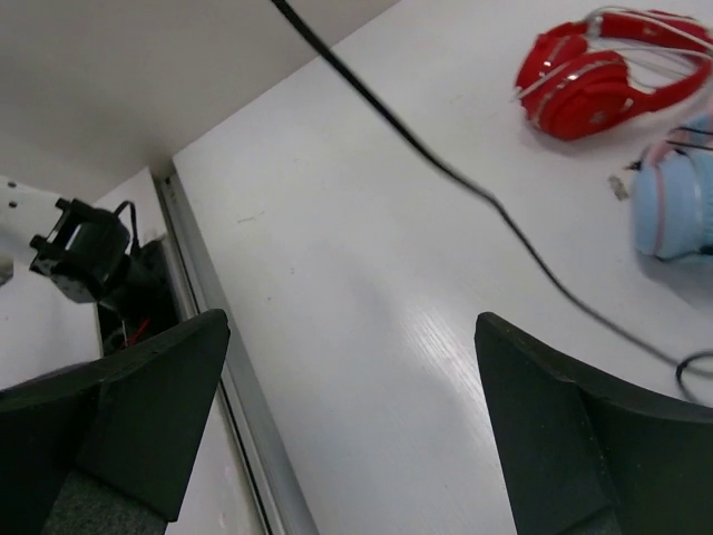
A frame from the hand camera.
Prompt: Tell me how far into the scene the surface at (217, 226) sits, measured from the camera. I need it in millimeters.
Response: It's about 585 millimeters away.

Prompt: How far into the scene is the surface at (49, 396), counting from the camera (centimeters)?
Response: The depth is 7.5 centimeters.

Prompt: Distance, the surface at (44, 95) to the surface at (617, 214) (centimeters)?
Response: 73.3 centimeters or so.

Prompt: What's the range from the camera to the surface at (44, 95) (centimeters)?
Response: Estimated at 60.2 centimeters.

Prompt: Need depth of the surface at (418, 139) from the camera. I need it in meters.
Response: I'd say 0.537 meters.

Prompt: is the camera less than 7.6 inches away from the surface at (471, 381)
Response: no

